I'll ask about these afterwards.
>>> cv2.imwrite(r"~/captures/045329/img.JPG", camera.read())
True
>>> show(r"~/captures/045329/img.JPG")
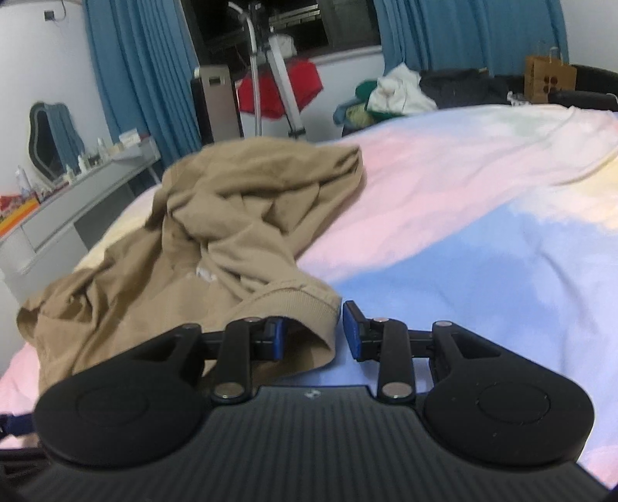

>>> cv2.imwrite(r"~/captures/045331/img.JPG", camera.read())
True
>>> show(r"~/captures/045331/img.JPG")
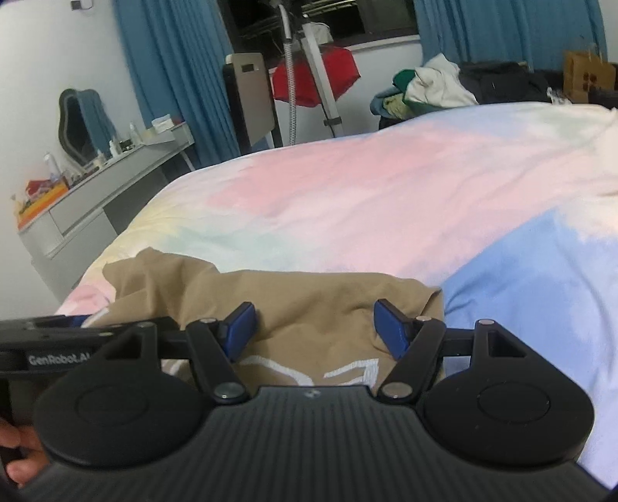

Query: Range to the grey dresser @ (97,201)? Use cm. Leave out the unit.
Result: 99.9
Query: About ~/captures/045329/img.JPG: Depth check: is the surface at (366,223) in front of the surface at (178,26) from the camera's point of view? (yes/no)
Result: yes
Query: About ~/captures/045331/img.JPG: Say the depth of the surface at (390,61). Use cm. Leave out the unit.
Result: 130.4
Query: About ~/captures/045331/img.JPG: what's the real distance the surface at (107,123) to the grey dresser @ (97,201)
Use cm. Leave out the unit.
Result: 73.5
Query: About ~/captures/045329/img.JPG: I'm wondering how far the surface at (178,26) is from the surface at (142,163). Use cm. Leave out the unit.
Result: 88.4
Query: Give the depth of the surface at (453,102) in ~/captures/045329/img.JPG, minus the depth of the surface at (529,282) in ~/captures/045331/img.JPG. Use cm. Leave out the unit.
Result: 77.6
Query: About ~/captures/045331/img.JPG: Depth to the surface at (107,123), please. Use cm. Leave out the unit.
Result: 134.1
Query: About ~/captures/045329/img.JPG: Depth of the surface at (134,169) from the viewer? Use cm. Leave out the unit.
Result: 138.6
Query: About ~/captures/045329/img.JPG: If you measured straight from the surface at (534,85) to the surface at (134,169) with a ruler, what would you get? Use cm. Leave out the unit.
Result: 226.9
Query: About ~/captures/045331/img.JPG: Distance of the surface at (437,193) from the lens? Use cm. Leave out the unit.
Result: 29.8
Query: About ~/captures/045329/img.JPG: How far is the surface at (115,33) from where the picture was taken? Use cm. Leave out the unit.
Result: 118.5
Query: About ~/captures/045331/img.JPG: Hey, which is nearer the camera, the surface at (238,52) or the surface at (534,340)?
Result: surface at (534,340)
